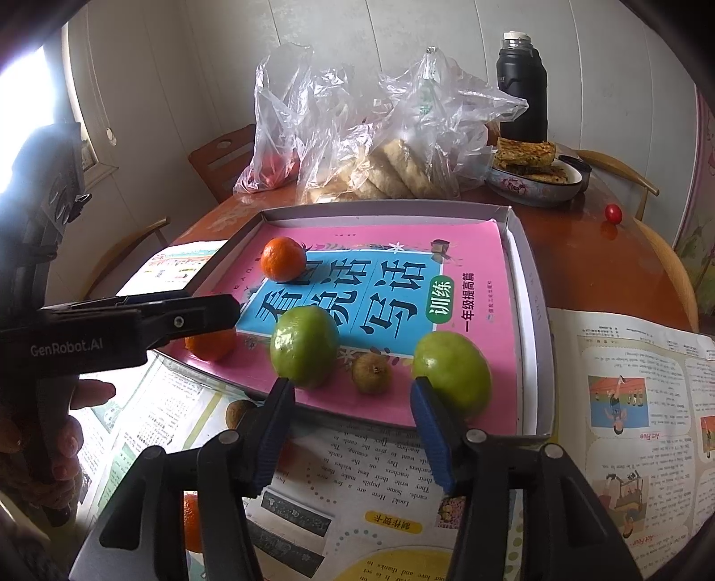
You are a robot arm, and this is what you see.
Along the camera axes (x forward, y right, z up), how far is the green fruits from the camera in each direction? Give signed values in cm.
(15.2, -2.8, -1.9)
